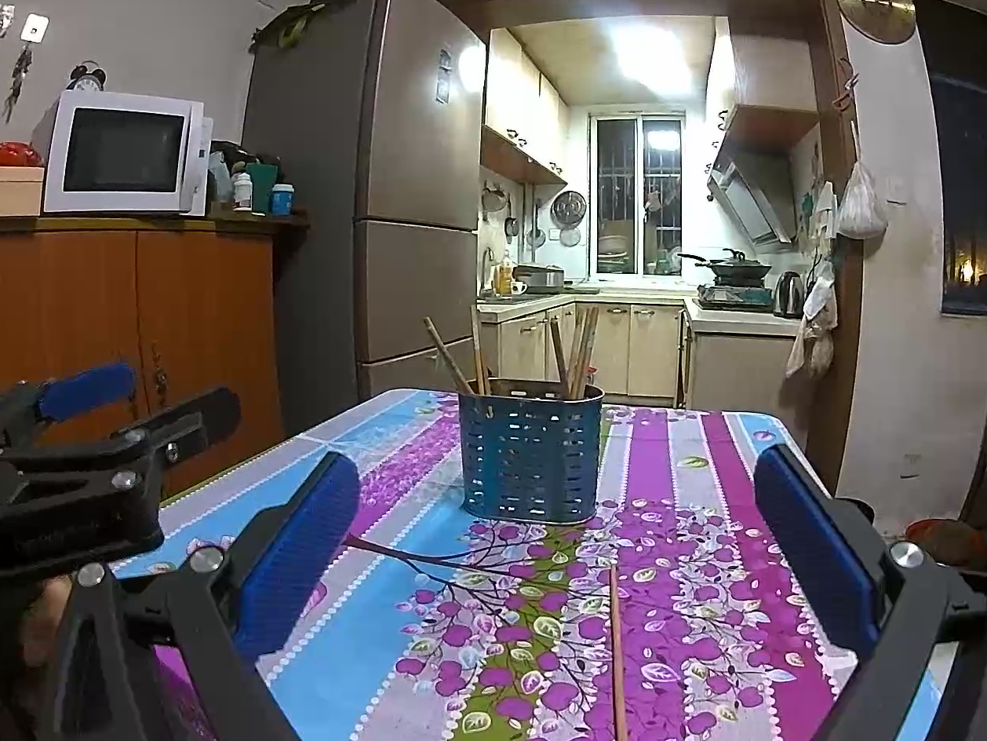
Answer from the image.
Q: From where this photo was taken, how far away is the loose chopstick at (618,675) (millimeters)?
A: Roughly 264 millimeters.
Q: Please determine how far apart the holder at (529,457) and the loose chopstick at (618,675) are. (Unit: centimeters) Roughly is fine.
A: Roughly 24 centimeters.
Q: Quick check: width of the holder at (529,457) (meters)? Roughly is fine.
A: Roughly 0.14 meters.
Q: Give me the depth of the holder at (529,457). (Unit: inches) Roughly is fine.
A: Roughly 19 inches.
